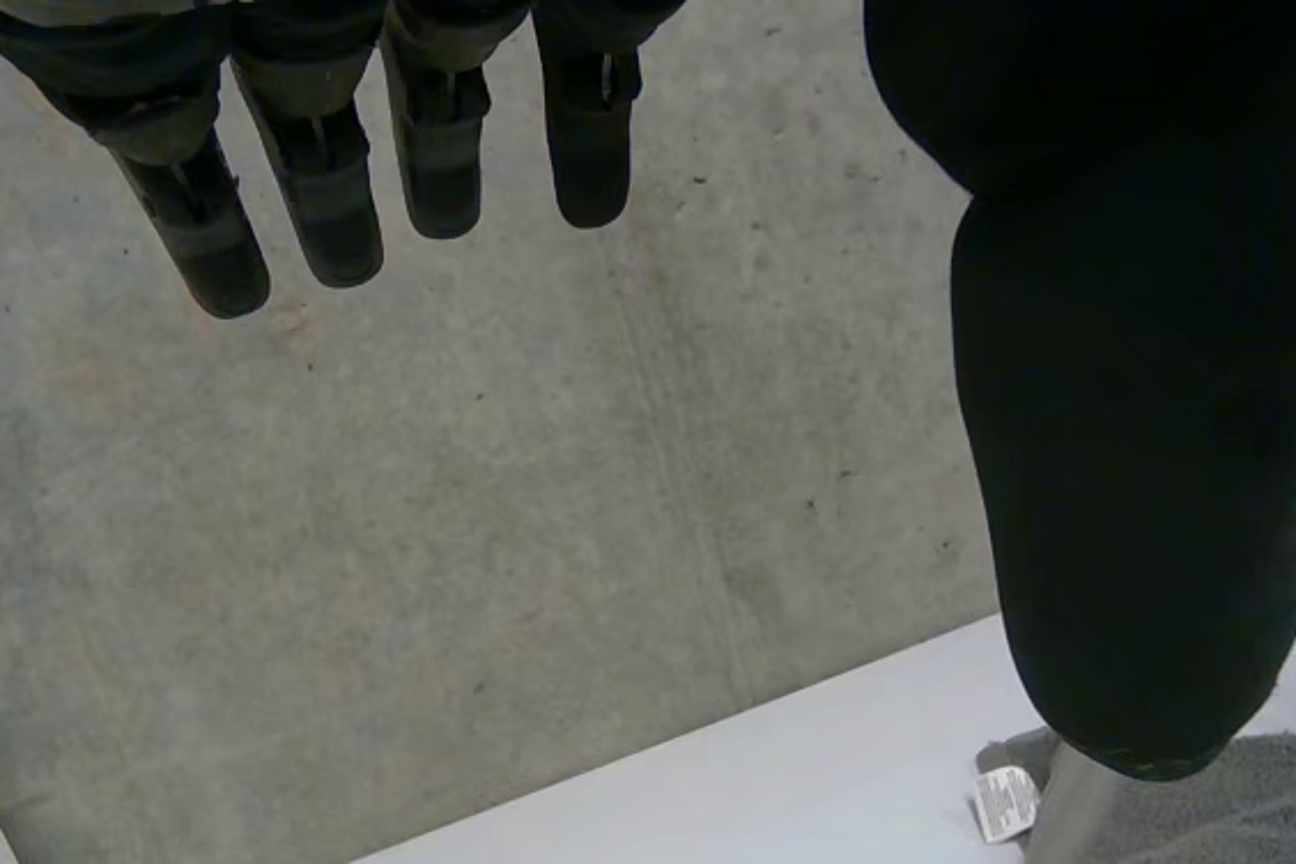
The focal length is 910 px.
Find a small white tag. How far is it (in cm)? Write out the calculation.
Pixel: (1005, 793)
Endpoints: (996, 771), (1017, 834)
Span in pixels = √((1017 − 996)² + (834 − 771)²) = 66 px
Real span ≈ 4.2 cm
Depth = focal length × real span / span in pixels = 910 × 4.2 / 66 = 57.9 cm
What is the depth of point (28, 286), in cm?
60.4
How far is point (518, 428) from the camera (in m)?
0.694
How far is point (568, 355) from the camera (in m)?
0.692
